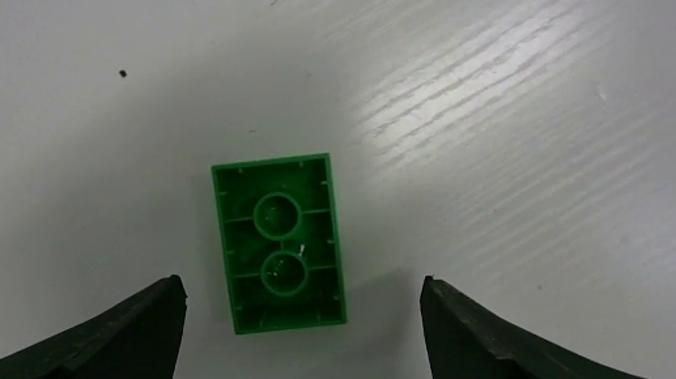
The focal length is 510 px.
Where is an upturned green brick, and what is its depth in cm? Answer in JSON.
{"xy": [277, 245], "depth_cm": 14.2}
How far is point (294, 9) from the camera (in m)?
0.147
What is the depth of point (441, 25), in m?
0.148
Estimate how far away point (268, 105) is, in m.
0.152
